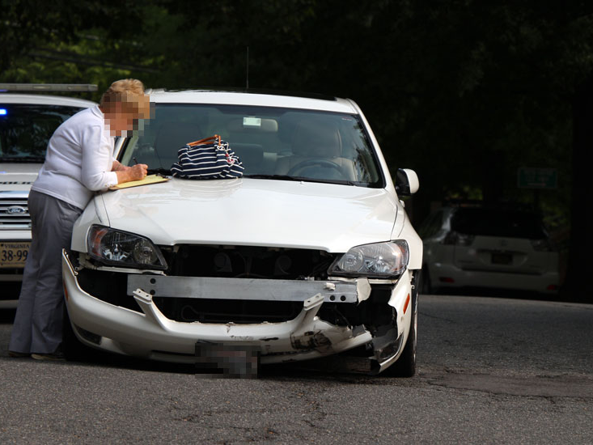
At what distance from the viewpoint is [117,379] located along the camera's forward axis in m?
10.9

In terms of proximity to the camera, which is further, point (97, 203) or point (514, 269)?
point (514, 269)

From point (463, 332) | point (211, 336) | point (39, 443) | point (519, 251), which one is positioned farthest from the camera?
point (519, 251)

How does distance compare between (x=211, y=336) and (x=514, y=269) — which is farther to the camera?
(x=514, y=269)

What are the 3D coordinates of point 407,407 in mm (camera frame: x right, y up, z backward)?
(528, -881, -10409)

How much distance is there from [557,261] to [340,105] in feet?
63.3

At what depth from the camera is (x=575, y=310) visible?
23829 millimetres

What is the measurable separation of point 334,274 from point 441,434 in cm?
186

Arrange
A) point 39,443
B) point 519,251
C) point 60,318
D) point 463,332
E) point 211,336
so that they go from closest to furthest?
point 39,443 < point 211,336 < point 60,318 < point 463,332 < point 519,251

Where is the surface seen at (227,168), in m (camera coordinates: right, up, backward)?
(-0.41, 0.32, -13.07)

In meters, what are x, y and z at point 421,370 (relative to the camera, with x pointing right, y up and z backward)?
(0.75, -0.90, -13.18)

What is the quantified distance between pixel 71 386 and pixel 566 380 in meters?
3.56

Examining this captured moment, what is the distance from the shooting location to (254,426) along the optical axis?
9.24m

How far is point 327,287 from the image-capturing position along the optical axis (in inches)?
428

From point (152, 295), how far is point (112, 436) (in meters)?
2.20

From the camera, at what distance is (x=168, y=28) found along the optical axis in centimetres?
5686

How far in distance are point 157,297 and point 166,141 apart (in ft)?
9.86

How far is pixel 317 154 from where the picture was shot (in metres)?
14.0

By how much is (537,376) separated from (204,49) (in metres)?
37.9

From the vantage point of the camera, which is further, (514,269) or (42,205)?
(514,269)

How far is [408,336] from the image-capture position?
39.7ft

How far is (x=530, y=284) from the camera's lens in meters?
34.1

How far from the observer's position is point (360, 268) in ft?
36.6
